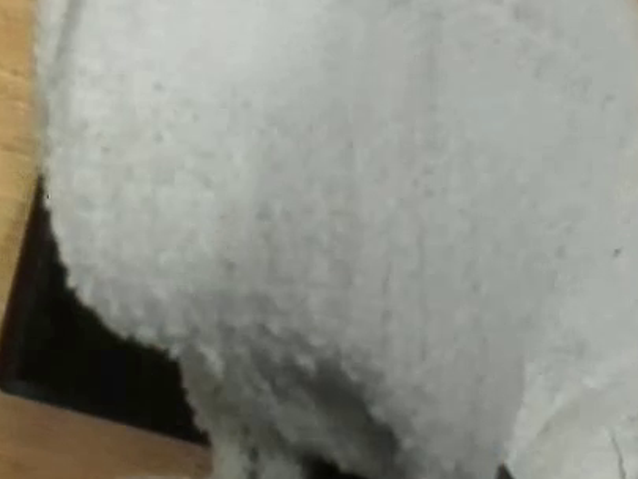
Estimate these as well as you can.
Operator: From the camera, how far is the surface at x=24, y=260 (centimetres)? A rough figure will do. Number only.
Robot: 36
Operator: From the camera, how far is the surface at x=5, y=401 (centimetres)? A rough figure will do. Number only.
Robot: 36
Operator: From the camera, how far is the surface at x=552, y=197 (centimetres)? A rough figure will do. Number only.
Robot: 16
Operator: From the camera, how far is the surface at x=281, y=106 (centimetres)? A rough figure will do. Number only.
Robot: 15
